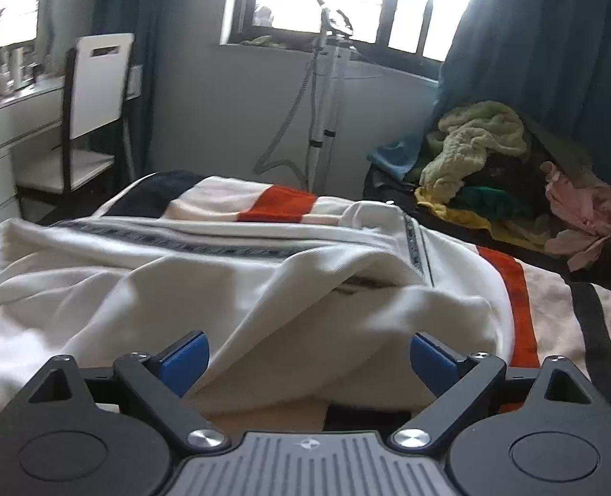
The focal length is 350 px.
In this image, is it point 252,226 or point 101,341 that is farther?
point 252,226

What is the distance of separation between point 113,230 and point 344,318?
1.043ft

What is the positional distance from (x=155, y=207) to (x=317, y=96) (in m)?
1.223

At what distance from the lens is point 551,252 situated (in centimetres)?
105.6

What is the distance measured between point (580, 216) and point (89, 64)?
6.036 feet

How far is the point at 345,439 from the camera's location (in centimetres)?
6.0

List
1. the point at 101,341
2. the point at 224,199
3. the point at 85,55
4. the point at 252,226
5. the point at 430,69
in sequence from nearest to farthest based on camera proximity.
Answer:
1. the point at 101,341
2. the point at 252,226
3. the point at 224,199
4. the point at 85,55
5. the point at 430,69

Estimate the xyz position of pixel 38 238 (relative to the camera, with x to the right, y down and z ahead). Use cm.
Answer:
(-33.6, -1.3, 34.5)

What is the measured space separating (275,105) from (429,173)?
824 millimetres

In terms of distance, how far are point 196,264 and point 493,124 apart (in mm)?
1350

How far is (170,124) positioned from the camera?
1.720 metres

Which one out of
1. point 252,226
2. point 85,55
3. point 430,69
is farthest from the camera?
point 430,69

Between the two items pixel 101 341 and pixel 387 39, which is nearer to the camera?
pixel 101 341

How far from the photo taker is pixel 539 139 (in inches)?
47.81

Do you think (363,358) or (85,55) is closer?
(363,358)

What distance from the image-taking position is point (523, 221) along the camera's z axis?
3.743 feet

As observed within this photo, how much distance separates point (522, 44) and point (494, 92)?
29.3 cm

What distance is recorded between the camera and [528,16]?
3.571 feet

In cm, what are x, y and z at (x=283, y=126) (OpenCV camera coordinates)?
(-10.8, -56.9, 158.2)

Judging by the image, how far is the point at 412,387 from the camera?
30.1 cm

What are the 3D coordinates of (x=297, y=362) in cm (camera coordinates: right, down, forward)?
(-0.8, 10.3, 30.5)

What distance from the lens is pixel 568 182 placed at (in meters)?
1.091

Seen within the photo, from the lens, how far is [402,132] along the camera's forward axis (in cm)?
154.9
